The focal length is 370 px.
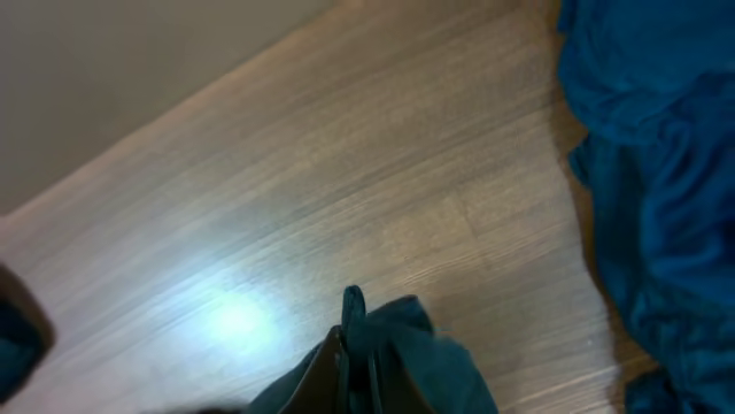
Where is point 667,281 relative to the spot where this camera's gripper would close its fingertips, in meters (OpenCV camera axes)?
(0.254, 0.028, 0.213)

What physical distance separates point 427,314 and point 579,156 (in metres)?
0.226

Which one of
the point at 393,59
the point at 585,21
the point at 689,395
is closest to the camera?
the point at 689,395

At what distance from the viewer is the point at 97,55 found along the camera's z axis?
39.2 cm

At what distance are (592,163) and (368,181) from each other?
0.232 metres

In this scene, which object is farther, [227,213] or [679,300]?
[227,213]

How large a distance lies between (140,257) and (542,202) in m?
0.515

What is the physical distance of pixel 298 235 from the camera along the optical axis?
45.6cm

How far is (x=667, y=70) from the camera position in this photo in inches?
12.83

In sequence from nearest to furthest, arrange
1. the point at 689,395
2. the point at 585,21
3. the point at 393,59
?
the point at 689,395 < the point at 585,21 < the point at 393,59

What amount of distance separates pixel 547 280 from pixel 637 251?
8.5 centimetres

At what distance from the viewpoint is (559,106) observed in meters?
0.398

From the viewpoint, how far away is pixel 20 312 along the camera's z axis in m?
0.547

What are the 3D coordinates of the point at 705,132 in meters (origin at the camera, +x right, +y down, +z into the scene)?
(0.283, -0.060, 0.305)

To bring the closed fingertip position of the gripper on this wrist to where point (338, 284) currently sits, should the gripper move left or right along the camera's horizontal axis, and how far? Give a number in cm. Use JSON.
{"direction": "left", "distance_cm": 3.0}

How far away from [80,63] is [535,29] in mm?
496

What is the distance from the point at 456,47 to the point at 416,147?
0.417 feet

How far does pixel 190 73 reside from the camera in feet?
1.564

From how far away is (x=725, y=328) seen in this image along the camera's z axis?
0.291 metres

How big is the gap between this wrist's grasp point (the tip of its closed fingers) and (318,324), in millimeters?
361

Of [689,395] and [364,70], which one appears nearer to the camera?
[689,395]

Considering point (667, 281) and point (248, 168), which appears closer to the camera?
point (667, 281)

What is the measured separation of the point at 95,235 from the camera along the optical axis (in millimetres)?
534

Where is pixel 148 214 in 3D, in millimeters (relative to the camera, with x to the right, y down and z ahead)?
(-299, 12, 515)

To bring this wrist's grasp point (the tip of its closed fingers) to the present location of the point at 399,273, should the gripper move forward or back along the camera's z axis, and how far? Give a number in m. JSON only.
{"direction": "forward", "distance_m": 0.325}

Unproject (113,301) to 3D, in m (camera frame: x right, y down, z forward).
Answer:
(-0.349, 0.133, 0.513)

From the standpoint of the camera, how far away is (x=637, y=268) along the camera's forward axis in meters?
0.331
